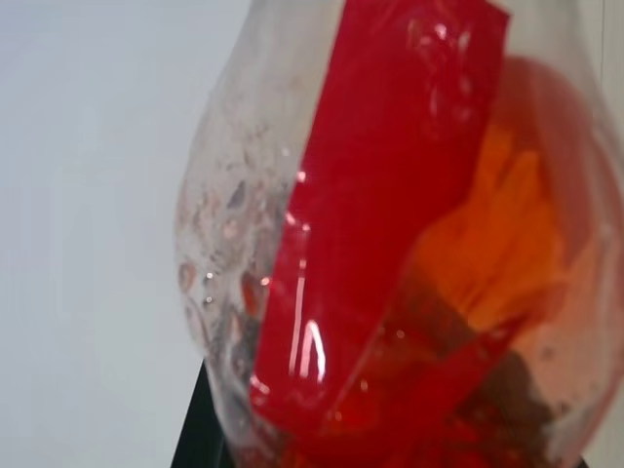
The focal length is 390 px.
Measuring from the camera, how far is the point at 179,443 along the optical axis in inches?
2.68

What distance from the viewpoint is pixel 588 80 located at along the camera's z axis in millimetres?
171

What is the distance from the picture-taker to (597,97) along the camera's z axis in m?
0.169

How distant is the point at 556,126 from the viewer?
0.575 feet

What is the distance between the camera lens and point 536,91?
0.177 meters

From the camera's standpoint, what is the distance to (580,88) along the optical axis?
6.76 inches

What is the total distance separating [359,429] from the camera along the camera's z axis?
0.202 feet

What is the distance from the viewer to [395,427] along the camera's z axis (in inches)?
2.48
